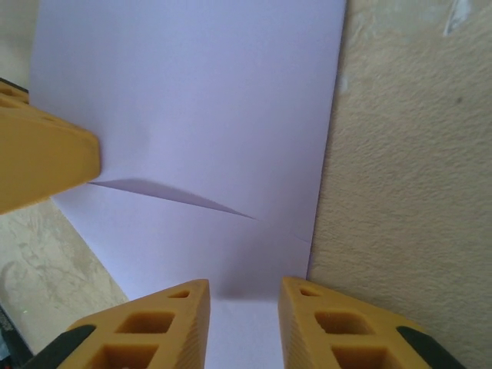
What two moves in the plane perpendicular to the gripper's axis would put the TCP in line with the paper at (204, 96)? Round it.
left 1 cm, up 5 cm
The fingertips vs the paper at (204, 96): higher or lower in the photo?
lower
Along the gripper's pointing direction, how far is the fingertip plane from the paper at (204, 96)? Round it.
3 cm
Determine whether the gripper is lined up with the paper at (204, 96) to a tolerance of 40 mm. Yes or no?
no
